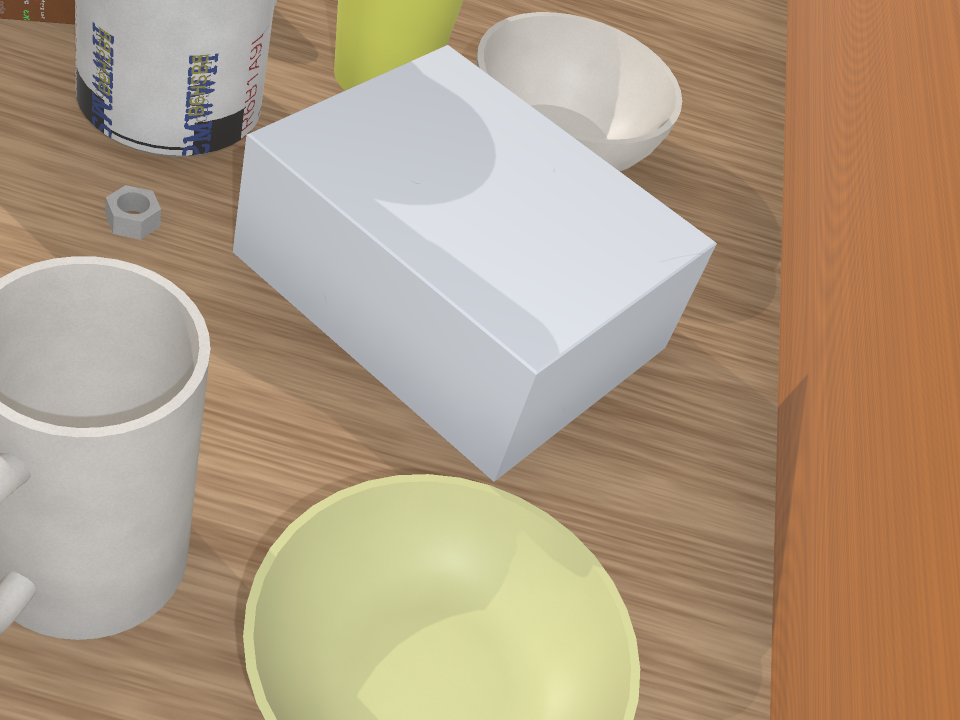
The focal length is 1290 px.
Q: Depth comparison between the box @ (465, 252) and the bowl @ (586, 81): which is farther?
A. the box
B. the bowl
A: B.
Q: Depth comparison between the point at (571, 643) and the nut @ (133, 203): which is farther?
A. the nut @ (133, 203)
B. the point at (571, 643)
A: A.
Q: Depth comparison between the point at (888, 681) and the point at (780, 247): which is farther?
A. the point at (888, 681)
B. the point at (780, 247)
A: B.
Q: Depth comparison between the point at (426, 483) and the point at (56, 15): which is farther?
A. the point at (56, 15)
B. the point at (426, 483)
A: A.
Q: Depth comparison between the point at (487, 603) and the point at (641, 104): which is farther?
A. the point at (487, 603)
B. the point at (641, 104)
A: B.
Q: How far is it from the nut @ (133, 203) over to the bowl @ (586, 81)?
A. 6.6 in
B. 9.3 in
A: B.
